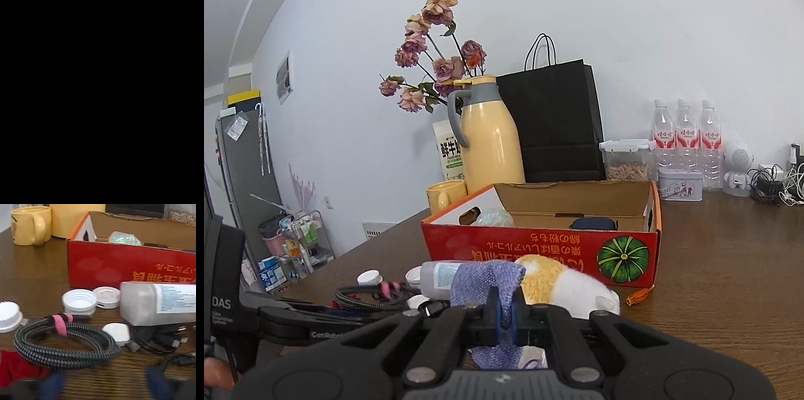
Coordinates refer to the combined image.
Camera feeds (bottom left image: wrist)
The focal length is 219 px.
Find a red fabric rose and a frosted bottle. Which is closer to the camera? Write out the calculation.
Red fabric rose: at (13, 368), depth ~ 17.7 cm
Frosted bottle: at (162, 302), depth ~ 20.4 cm
Depths: 17.7 < 20.4
Closer: red fabric rose
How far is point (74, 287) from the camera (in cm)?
30.8
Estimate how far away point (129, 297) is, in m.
0.21
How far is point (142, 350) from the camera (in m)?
0.22
